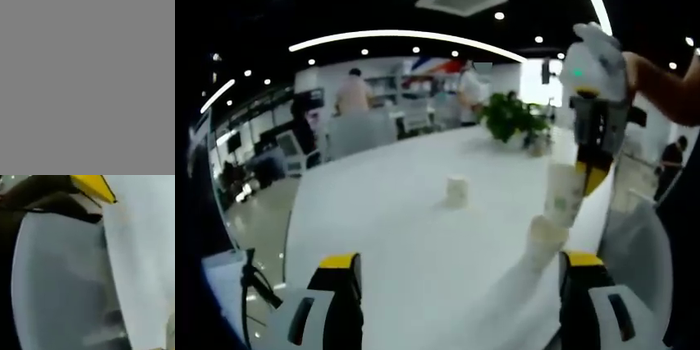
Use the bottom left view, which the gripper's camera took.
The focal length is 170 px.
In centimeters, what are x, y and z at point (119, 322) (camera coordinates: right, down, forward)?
(6.1, 12.3, 33.1)

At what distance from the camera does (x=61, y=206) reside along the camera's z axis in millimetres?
775

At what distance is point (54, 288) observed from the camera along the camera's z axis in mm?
279

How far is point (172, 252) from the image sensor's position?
27.4cm

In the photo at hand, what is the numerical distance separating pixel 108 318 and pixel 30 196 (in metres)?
0.85

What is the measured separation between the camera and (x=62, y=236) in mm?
306

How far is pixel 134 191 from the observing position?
0.34 metres

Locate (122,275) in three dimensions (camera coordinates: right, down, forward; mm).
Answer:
(65, 24, 313)

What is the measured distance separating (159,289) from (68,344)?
18.6 centimetres

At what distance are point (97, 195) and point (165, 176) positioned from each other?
26.7cm

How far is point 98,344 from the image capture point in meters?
0.29

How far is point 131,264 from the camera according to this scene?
1.011 feet

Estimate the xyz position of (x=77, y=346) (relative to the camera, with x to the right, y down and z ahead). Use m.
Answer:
(-0.027, 0.139, 0.271)

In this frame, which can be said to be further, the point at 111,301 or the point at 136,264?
the point at 111,301

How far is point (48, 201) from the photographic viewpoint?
745mm

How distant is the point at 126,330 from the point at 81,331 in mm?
85

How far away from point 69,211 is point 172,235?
61.3cm

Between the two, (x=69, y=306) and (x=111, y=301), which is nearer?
(x=69, y=306)

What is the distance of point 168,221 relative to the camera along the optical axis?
0.29m

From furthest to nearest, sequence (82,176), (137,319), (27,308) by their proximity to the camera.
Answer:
(137,319)
(27,308)
(82,176)

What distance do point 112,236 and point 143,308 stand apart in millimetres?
152

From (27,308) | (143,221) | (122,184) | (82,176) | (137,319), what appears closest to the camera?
(82,176)

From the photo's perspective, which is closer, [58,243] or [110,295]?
[58,243]
